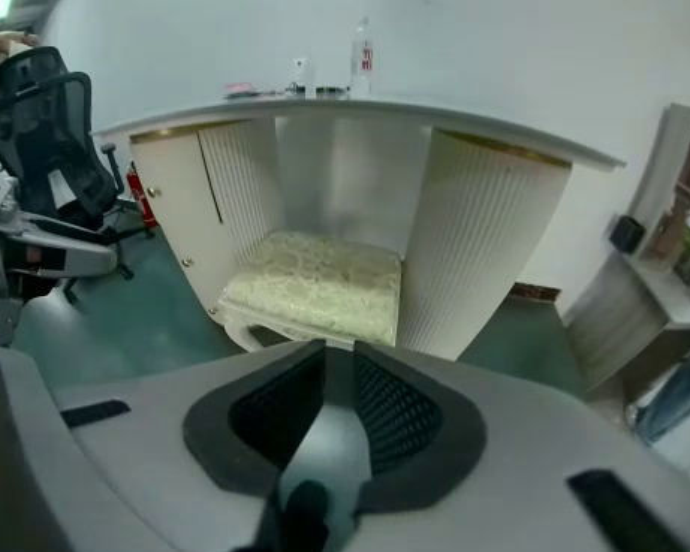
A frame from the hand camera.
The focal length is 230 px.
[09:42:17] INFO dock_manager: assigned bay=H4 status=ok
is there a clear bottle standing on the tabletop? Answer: Yes, a clear bottle is standing on it.
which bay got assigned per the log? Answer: Bay H4
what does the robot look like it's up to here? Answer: It seems to be facing a white dressing table with its gripper empty, maybe about to tidy or pick something up there.
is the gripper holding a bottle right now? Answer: No, it's not.
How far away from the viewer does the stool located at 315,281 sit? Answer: roughly 0.44 metres
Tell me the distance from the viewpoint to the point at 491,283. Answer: roughly 0.42 metres
